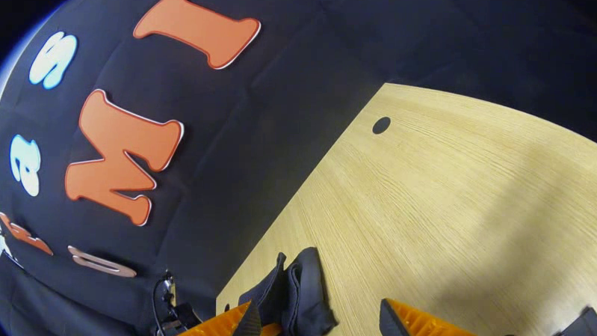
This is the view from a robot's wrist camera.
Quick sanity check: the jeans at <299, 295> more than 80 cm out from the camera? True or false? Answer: False
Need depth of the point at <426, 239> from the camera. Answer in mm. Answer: 279 mm
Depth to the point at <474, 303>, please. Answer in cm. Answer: 16.8 cm
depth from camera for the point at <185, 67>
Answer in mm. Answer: 455 mm
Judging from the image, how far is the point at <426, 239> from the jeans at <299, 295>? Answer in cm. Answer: 25.5 cm
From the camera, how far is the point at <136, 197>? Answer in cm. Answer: 52.1 cm
